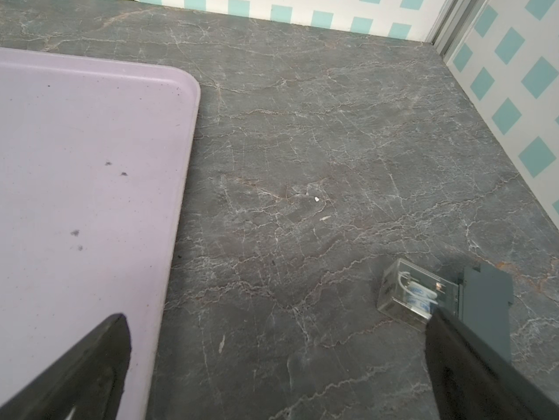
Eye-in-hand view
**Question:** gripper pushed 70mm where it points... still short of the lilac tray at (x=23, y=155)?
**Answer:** Yes

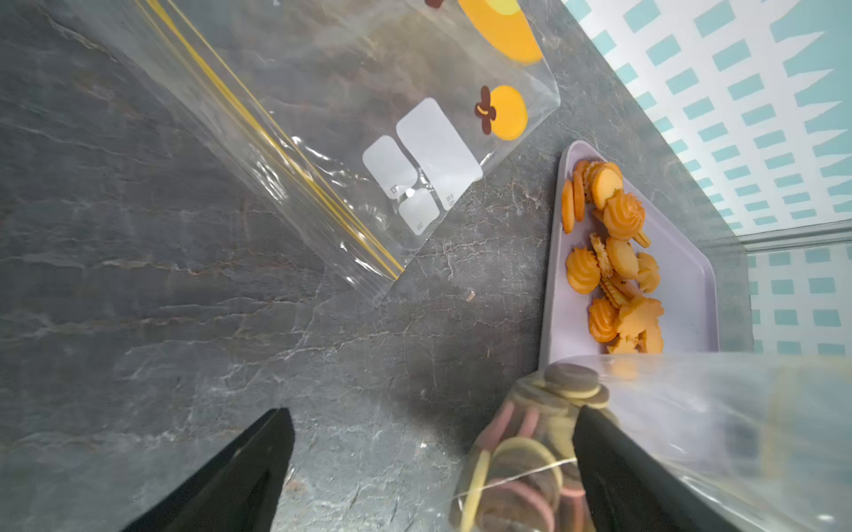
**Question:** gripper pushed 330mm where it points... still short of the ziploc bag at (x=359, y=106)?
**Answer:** No

